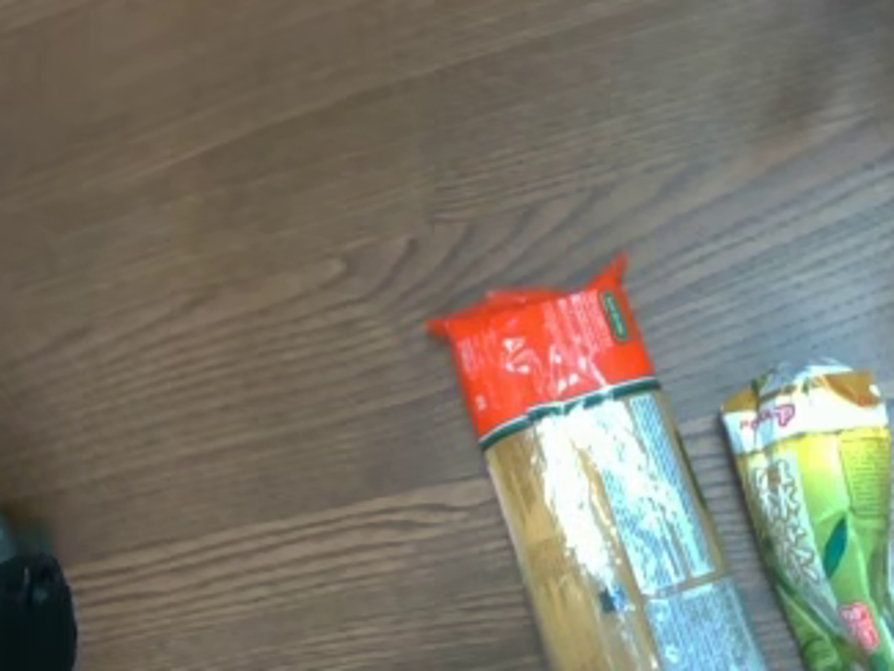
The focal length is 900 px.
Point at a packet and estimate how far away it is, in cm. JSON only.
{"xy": [653, 655], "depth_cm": 33.5}
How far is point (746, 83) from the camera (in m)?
0.434
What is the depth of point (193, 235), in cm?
48.1
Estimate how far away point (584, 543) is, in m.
0.352
